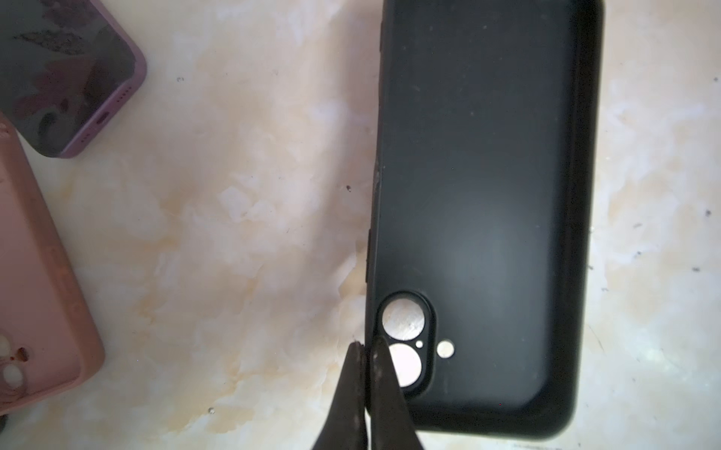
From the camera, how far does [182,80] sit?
0.417ft

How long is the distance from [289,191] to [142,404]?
14.2 centimetres

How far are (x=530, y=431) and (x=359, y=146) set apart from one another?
14.0 centimetres

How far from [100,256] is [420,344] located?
0.564ft

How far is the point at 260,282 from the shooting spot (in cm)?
13.3

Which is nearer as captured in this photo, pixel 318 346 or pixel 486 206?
pixel 486 206

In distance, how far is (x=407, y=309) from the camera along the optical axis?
0.107 metres

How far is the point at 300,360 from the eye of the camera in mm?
136

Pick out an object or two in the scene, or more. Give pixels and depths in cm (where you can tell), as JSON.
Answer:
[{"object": "black case", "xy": [484, 194], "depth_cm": 10.6}, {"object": "purple phone", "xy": [59, 77]}, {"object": "pink case", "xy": [35, 281]}]

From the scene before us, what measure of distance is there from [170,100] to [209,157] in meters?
0.033

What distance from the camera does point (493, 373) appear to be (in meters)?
0.108

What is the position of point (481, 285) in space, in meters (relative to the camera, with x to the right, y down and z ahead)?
(0.049, 0.028, 0.106)

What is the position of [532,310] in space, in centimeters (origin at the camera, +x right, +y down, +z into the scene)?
(7.1, 3.8, 10.7)

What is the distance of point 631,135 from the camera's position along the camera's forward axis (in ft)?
0.393

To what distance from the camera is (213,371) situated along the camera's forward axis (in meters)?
0.138

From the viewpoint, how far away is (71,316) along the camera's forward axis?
135 mm

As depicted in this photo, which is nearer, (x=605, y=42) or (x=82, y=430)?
(x=605, y=42)

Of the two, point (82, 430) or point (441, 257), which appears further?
point (82, 430)
